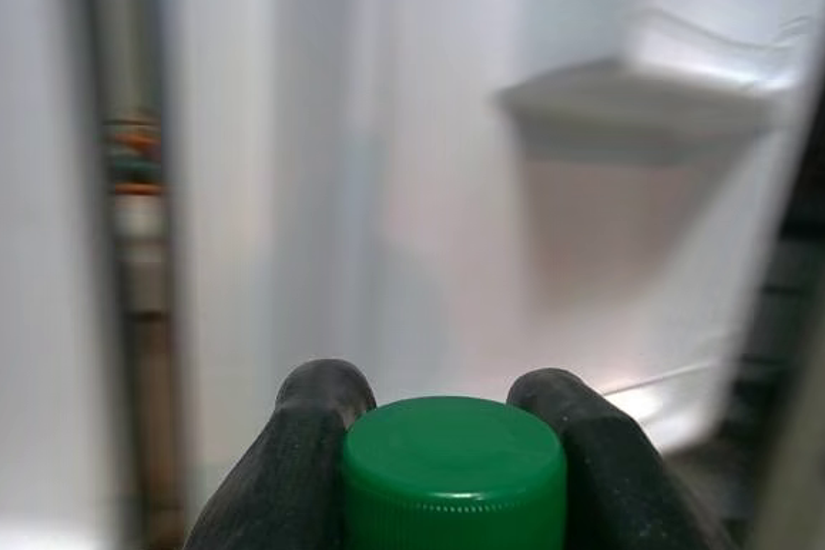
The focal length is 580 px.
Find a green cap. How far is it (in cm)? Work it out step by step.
Pixel: (455, 488)
Edge pixels: (345, 525), (564, 525)
Size in the image = 564 - 345 = 219 px
True size ≈ 2.5 cm
Distance from the camera = focal length · true size / size in the image = 580 · 2.5 / 219 = 6.6 cm
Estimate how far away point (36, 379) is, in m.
0.266
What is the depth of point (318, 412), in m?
0.075
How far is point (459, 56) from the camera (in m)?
0.264
